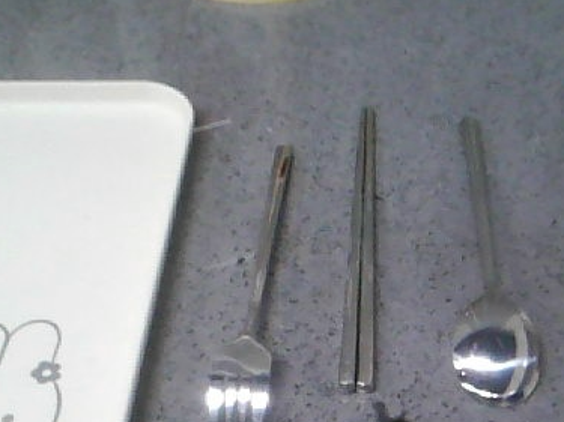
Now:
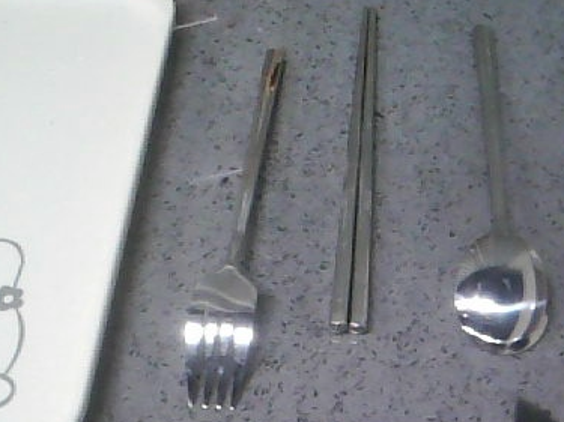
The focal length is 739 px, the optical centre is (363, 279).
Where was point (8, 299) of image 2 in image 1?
[46, 373]
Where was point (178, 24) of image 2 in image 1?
[196, 127]
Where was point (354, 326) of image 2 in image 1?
[361, 386]
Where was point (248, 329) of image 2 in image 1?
[265, 392]
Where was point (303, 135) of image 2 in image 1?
[310, 219]
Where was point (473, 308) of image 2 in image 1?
[469, 366]
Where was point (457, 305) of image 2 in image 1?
[456, 364]
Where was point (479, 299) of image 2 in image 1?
[474, 358]
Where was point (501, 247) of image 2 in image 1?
[494, 310]
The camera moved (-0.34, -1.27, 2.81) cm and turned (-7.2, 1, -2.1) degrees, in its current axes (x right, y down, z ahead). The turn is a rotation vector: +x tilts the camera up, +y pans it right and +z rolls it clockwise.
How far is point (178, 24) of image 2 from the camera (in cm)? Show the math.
Match in image 1: (196, 127)
Lens distortion: small
With the camera's turn undone = (196, 127) rotated by (7.2, -1, 2.1) degrees = (184, 20)
Shift in x = 184 - 178 = 6 px, too small to triangulate
Estimated depth ≈ 36.9 cm
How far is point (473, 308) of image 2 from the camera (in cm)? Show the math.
Match in image 1: (469, 366)
Lens distortion: small
With the camera's turn undone = (469, 366) rotated by (7.2, -1, 2.1) degrees = (454, 276)
Shift in y = 276 - 308 = -32 px
Pixels from centre = 276 - 279 = -3 px
Depth = (focal length * move down - pixels from centre * move ahead) / shift = (739 * (-1.27) - (-3) * 2.81) / (-32) = (-938.53 - (-8.43)) / (-32) = -930.1 / (-32) = 29.1 cm
